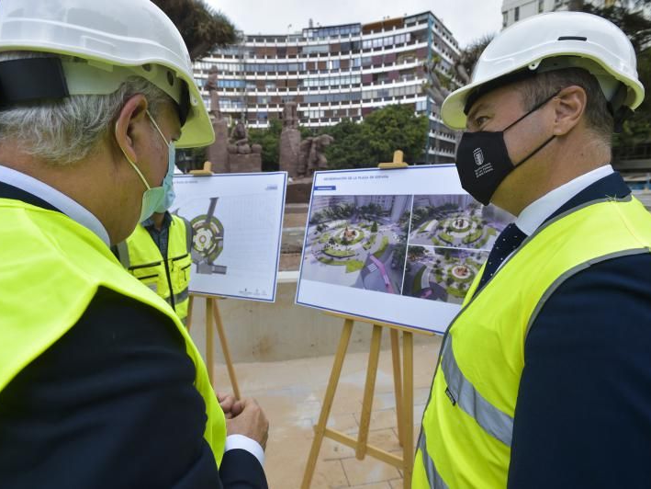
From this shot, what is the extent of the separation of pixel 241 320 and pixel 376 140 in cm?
3448

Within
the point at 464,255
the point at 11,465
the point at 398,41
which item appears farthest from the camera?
the point at 398,41

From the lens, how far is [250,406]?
1112 mm

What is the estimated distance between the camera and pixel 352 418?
9.64 ft

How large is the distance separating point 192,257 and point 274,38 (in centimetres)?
7167

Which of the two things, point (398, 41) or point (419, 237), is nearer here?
point (419, 237)

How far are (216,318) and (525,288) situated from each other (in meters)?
2.43

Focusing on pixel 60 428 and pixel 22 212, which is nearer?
pixel 60 428

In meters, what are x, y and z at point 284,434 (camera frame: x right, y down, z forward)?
(-0.31, 1.40, 2.77)

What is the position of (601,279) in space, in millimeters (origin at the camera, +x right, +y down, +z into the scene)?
(525, 67, 739)

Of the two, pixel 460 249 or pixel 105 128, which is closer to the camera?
pixel 105 128

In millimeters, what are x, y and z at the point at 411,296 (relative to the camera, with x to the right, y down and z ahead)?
(480, 291, 2132)

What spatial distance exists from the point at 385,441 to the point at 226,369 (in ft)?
5.78

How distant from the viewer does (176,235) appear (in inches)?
99.0

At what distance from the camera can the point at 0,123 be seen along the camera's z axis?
739 millimetres

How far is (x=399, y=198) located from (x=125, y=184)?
5.49 feet

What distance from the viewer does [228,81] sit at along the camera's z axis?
6257cm

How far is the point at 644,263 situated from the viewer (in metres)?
0.74

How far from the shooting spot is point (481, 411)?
39.0 inches

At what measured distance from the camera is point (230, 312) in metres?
3.71

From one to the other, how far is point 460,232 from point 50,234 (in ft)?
6.43

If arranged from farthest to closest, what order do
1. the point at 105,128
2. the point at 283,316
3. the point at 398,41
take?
the point at 398,41
the point at 283,316
the point at 105,128

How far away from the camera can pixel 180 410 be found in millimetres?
606
